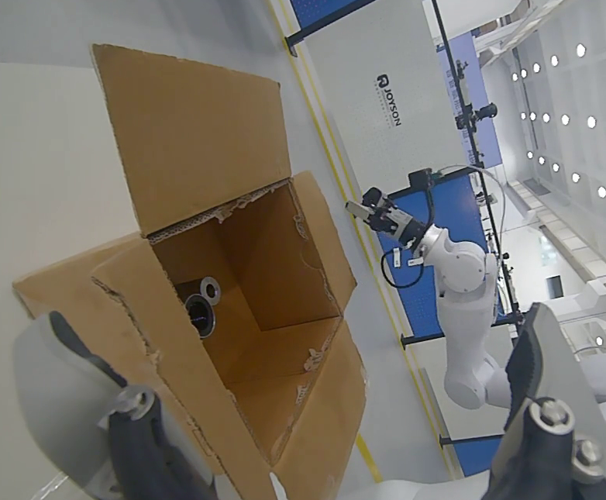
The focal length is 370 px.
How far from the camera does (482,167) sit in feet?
9.49

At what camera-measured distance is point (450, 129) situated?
2.88m

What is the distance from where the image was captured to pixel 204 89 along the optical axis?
0.34m

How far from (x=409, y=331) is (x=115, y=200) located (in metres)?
3.54

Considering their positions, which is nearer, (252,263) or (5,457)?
(5,457)

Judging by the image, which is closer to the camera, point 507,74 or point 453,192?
point 453,192

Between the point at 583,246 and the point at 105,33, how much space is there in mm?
7715

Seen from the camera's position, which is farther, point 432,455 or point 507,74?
point 507,74

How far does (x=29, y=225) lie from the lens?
1.211ft

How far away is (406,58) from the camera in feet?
9.19

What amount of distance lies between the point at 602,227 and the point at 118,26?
7691mm

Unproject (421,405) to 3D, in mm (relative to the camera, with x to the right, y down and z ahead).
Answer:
(1210, 1604, 3581)

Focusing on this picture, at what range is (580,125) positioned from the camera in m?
6.27

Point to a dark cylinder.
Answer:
(202,318)

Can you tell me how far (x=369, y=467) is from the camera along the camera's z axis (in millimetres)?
2292

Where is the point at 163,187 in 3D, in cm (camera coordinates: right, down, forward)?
(-10.0, -4.4, 28.7)

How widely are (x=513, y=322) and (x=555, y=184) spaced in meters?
5.26

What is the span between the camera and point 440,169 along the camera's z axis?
9.892 feet
